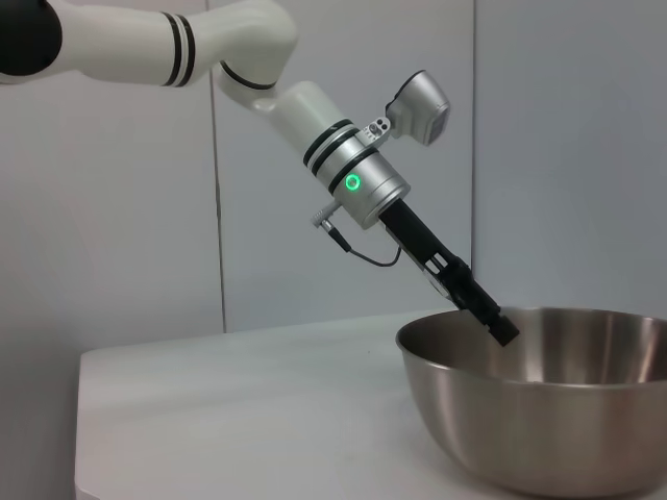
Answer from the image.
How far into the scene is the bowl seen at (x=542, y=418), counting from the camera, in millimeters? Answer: About 383 millimeters from the camera.
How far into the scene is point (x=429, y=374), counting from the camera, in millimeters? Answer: About 424 millimeters from the camera.
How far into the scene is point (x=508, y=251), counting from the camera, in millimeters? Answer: About 963 millimeters from the camera.
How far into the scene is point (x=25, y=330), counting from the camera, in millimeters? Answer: About 797 millimeters from the camera.
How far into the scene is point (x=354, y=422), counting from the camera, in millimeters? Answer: About 551 millimeters from the camera.
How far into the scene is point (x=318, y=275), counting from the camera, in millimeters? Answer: About 939 millimeters from the camera.
